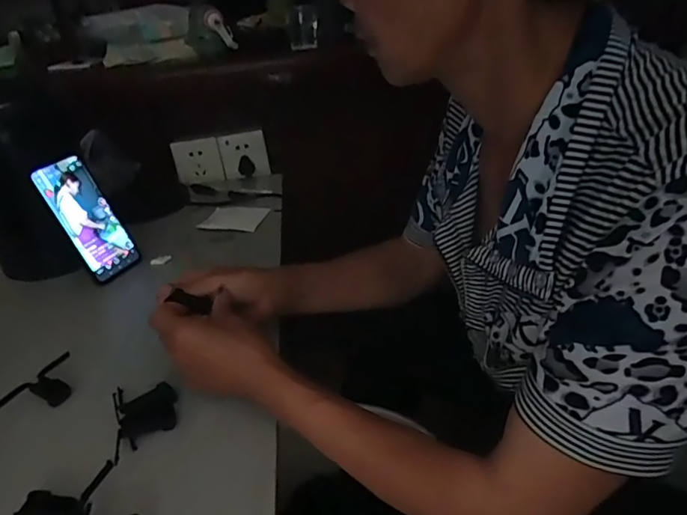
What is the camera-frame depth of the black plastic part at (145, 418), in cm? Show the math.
Opposite edges: (118, 387), (117, 463)
Real size across the line of sight ≈ 6.7 cm
Size in pixels = sqrt((118 - 117)^2 + (463 - 387)^2) = 76 px
Focal length ≈ 530 px
Distance from the camera = focal length * real size / size in pixels = 530 * 6.7 / 76 = 46.7 cm
